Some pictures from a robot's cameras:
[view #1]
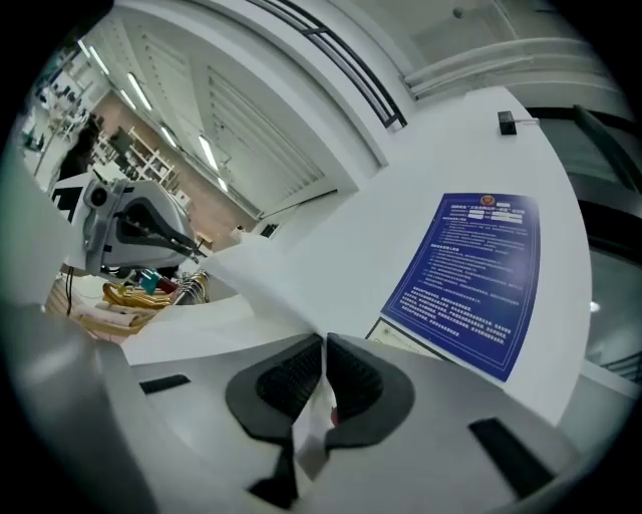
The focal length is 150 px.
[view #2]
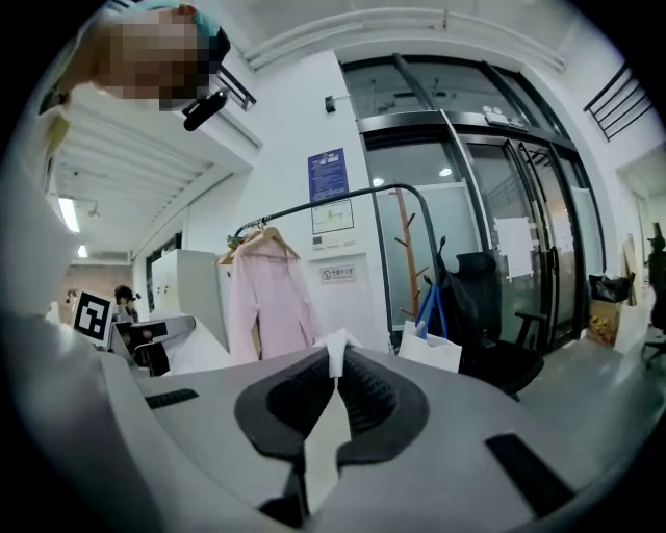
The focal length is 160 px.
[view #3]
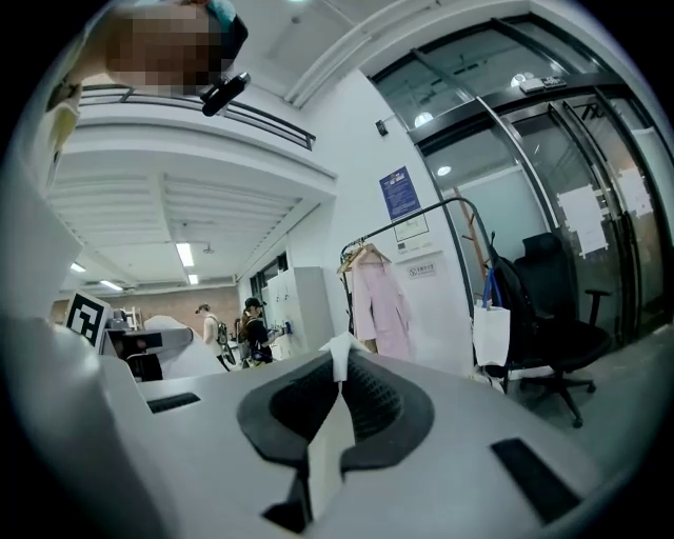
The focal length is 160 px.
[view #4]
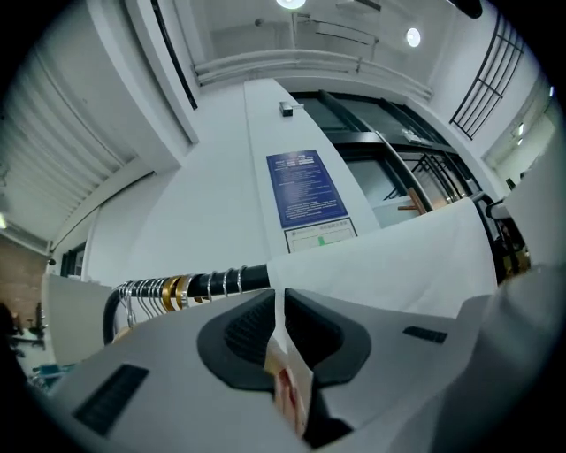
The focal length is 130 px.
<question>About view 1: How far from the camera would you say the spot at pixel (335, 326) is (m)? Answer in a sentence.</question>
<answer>The z-distance from the camera to the spot at pixel (335, 326) is 0.432 m.</answer>
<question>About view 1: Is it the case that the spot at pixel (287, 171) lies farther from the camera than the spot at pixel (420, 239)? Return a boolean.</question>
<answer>true</answer>
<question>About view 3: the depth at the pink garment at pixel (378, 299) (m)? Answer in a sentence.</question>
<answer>Relative to the camera, the pink garment at pixel (378, 299) sits at a depth of 1.019 m.</answer>
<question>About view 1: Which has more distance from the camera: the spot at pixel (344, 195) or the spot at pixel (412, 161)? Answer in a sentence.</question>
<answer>Of the spot at pixel (412, 161) and the spot at pixel (344, 195), the one with the larger depth is the spot at pixel (344, 195).</answer>
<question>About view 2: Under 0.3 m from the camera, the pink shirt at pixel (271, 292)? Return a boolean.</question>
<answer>false</answer>
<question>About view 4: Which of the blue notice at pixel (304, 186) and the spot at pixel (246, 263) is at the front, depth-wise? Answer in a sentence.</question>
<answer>Between the blue notice at pixel (304, 186) and the spot at pixel (246, 263), the one closer to the camera is the spot at pixel (246, 263).</answer>
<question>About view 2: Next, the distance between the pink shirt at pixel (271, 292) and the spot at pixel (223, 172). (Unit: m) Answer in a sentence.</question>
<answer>A string stretched from the pink shirt at pixel (271, 292) to the spot at pixel (223, 172) would measure 1.697 m.</answer>
